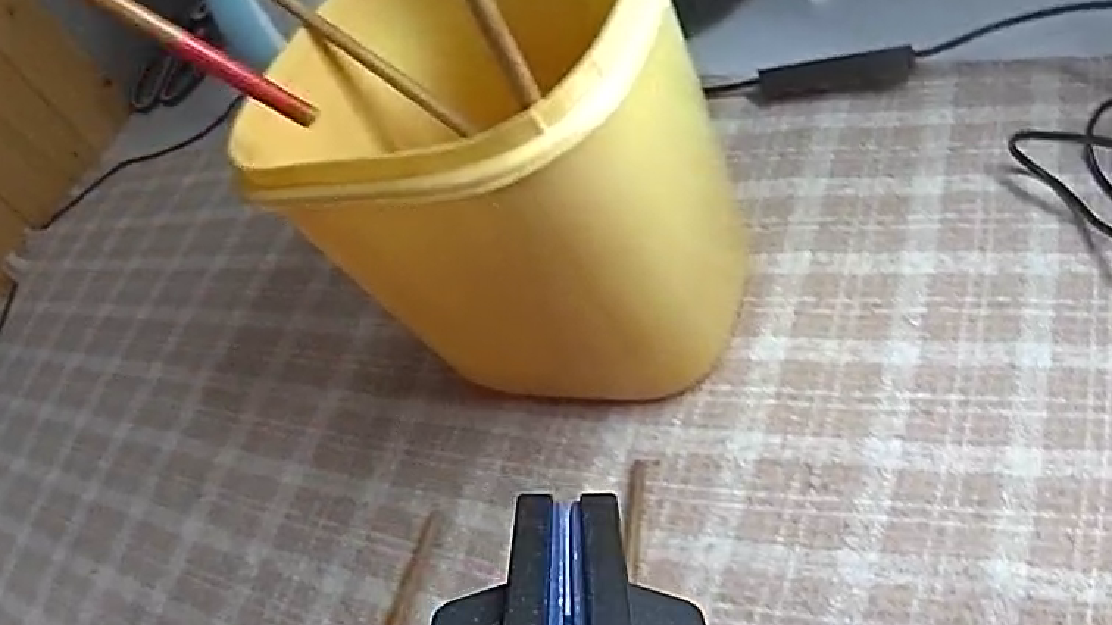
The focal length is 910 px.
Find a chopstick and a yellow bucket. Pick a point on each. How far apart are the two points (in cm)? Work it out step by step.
Chopstick: at (381, 68), depth ≈ 31.8 cm
Yellow bucket: at (569, 247), depth ≈ 25.2 cm
Gap across the image ≈ 9.6 cm
Depth gap = 31.8 − 25.2 = 6.6 cm
Total distance = √(gap across the image² + depth gap²) = √(9.6² + 6.6²) = 11.6 cm
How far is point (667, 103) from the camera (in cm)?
25.3
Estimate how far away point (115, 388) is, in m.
0.48
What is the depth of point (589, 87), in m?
0.22
